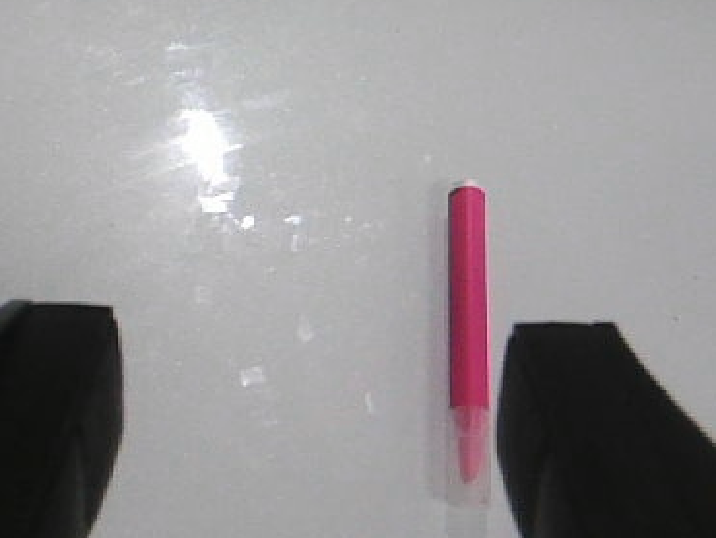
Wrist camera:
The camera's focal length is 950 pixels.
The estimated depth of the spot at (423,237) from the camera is 408 mm.
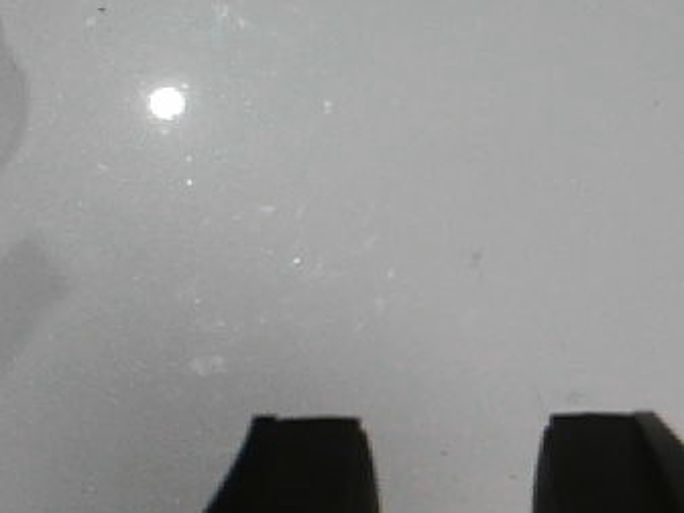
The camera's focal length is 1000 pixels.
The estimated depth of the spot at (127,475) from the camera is 342 mm.
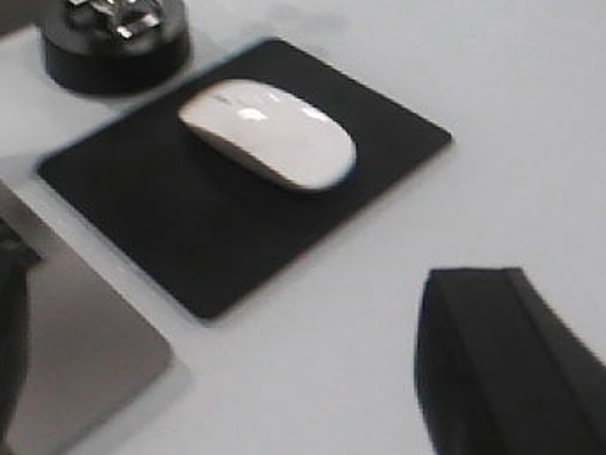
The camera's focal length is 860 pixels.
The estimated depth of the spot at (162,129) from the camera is 541 mm.
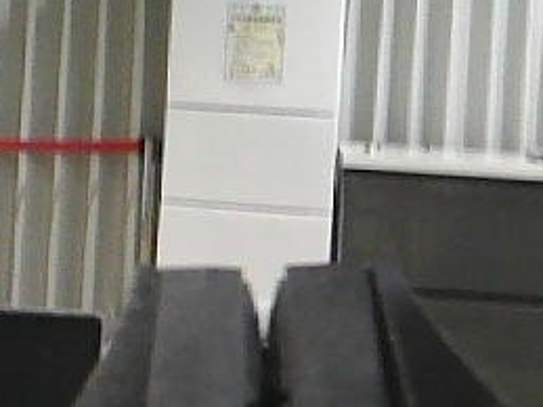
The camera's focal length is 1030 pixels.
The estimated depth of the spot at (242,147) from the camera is 3447 mm.
